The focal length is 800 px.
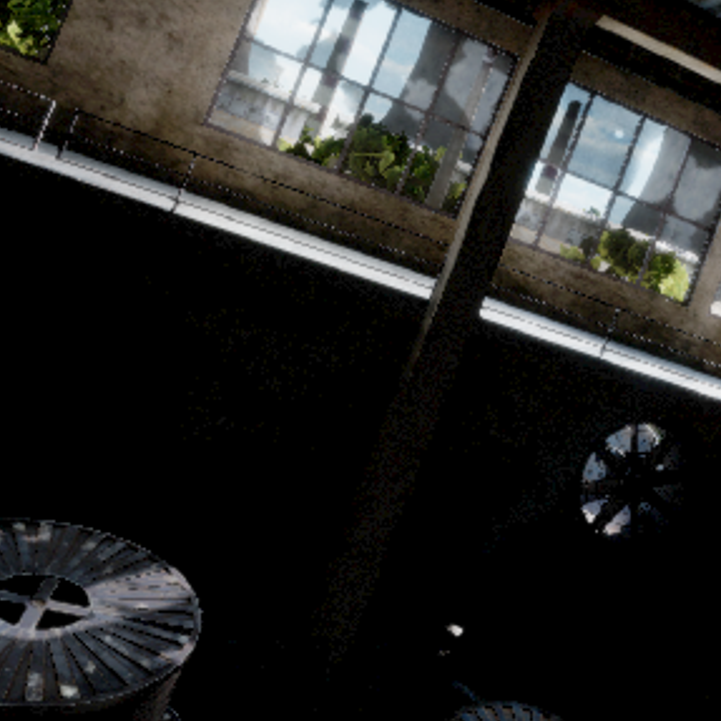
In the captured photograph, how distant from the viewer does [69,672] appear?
573 centimetres

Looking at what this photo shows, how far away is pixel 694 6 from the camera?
36.3 feet

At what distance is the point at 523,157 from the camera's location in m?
8.49

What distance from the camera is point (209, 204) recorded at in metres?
10.9

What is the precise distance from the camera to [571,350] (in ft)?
31.8

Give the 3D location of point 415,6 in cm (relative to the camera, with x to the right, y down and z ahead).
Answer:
(71, -503, 1086)

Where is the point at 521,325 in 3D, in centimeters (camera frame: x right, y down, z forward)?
(204, -46, 1017)

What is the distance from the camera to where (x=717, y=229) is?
1205cm

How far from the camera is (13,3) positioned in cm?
2328

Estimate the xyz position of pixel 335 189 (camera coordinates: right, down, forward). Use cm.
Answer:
(-35, -245, 1147)

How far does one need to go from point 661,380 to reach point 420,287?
3282 millimetres

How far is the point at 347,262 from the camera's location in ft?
33.2

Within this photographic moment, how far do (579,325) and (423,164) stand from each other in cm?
1528

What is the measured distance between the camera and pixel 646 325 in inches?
485
